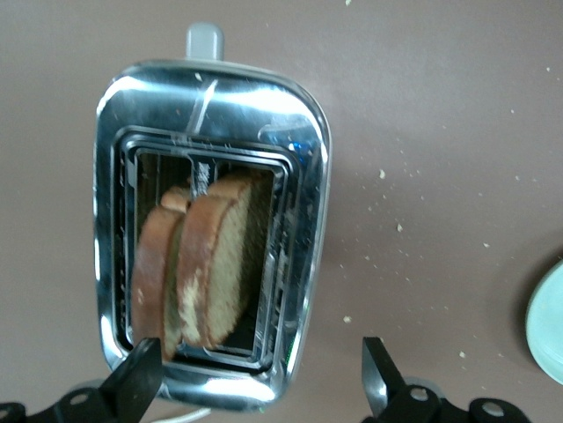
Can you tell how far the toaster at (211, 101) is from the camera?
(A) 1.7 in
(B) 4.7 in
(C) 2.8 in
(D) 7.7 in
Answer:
D
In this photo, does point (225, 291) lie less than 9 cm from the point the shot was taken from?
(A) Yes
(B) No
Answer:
B
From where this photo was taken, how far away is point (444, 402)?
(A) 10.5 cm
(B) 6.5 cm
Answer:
A
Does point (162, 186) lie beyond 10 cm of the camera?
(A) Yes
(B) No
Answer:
A
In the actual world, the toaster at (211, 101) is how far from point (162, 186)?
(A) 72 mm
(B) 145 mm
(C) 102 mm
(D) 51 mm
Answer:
A
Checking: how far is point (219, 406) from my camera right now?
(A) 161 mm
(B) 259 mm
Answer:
B
